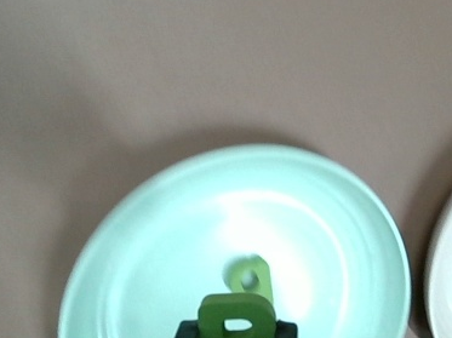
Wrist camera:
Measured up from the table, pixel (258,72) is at 0.0cm.
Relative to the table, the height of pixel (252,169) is 1.7cm.
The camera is 25.0cm above the table.
